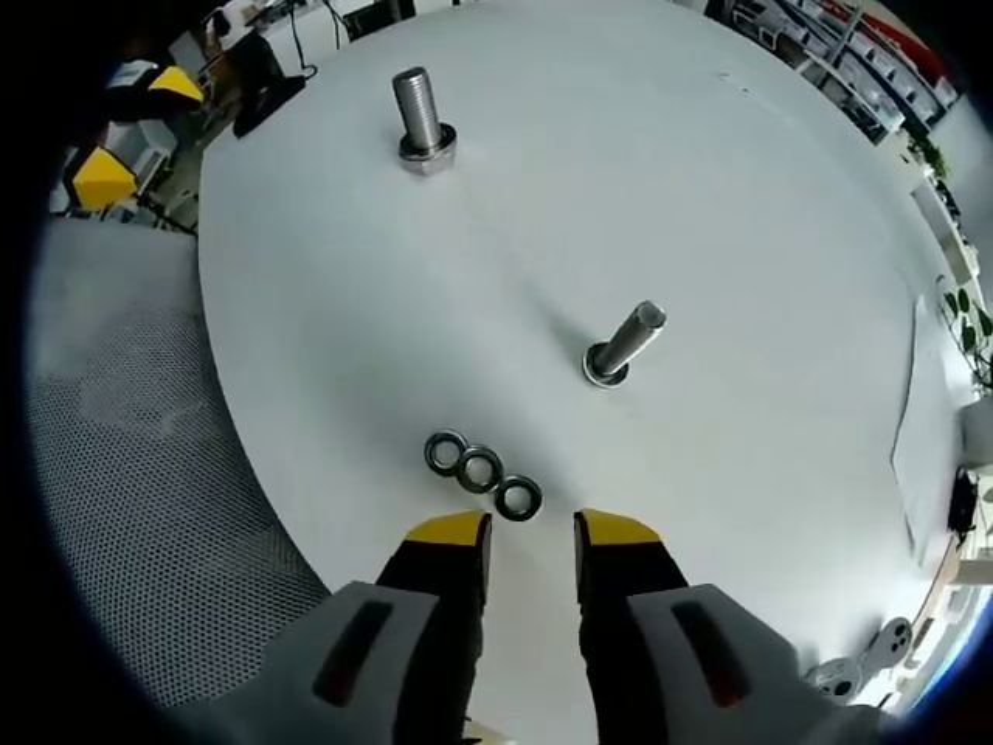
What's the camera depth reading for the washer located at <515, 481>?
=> approximately 129mm
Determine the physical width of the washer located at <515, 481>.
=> approximately 19mm
